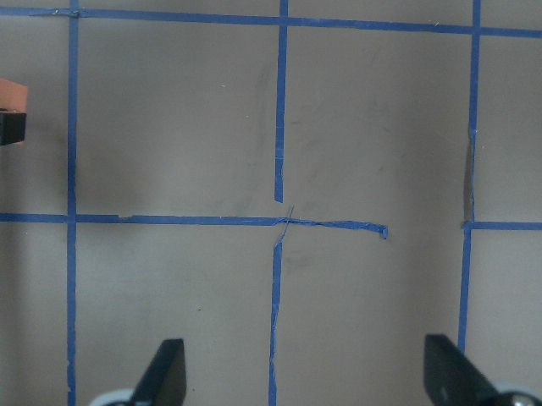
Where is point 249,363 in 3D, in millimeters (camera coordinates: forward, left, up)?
(489, 28, -198)

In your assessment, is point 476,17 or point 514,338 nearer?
point 476,17

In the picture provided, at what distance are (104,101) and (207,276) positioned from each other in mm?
239

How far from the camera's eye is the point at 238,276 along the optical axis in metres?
0.481

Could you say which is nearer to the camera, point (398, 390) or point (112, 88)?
point (112, 88)

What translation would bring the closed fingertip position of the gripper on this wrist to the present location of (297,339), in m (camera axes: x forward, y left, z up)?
(0.330, -0.020, -0.111)

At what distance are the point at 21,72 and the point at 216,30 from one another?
9.05 inches

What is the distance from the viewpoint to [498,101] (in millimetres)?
483

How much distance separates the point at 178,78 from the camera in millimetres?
461

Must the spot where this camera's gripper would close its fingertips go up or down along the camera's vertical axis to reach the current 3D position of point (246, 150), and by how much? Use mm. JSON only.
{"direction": "up", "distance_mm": 123}

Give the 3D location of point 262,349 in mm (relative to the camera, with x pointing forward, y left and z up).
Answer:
(489, 12, -181)

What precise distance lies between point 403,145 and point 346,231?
0.414ft

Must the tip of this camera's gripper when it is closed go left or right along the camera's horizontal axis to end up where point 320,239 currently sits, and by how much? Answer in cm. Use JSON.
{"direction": "right", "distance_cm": 4.7}

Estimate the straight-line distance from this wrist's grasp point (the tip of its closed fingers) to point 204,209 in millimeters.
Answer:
331

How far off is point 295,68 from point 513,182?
1.007 ft

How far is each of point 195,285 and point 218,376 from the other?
119 mm

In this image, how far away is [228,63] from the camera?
46.3cm

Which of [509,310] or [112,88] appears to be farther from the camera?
[509,310]

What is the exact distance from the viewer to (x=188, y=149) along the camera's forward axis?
468 millimetres

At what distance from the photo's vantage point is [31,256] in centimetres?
46.6

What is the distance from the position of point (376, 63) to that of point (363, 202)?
16.9cm

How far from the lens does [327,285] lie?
0.487 meters

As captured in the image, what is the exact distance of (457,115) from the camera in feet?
1.579

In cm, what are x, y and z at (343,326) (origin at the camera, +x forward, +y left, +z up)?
(49.2, -8.9, -15.3)

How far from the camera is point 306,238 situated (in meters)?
0.482
